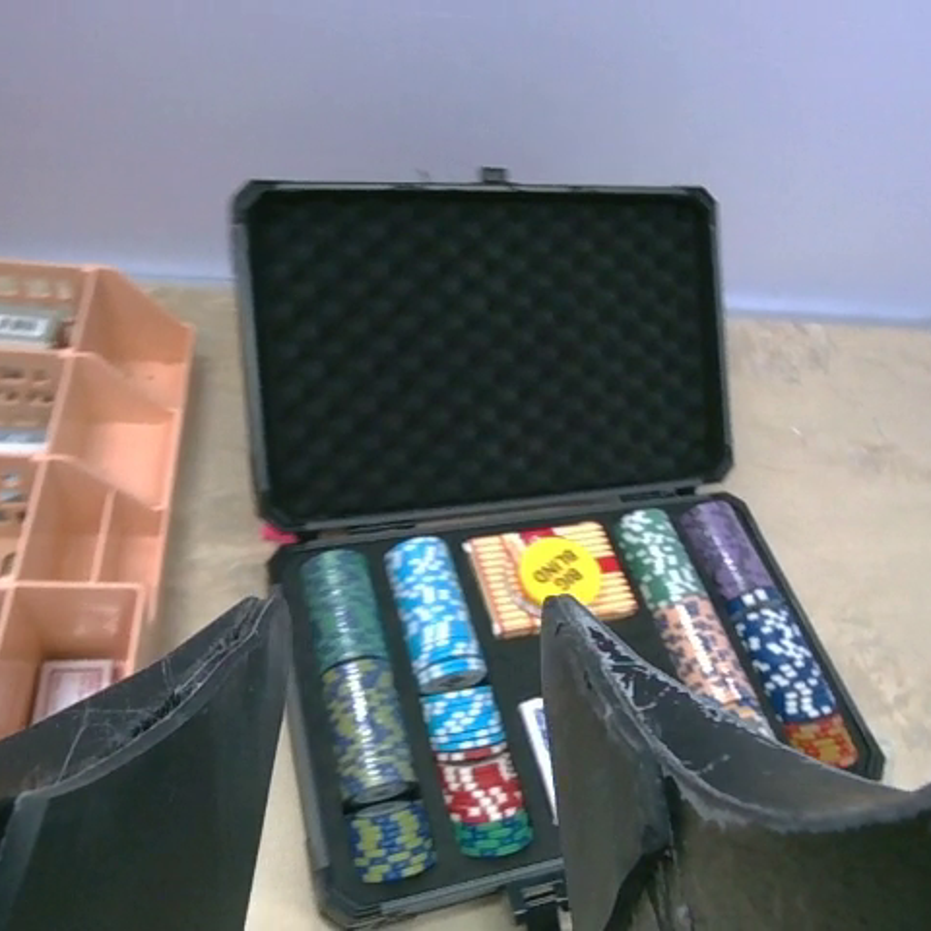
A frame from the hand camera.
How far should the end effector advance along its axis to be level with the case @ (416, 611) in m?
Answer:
The case @ (416, 611) is 0.179 m ahead.
